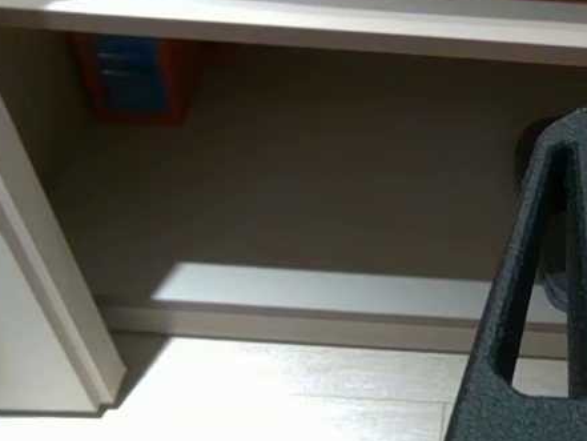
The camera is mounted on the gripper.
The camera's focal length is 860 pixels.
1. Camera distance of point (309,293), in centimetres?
95.3 cm
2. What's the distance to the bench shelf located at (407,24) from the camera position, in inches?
25.4 in
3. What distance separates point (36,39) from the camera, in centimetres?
102.9 cm
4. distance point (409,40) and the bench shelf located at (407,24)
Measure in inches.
0.5 in
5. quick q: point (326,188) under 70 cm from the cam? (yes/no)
no
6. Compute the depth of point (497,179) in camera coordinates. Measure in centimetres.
101.7 cm
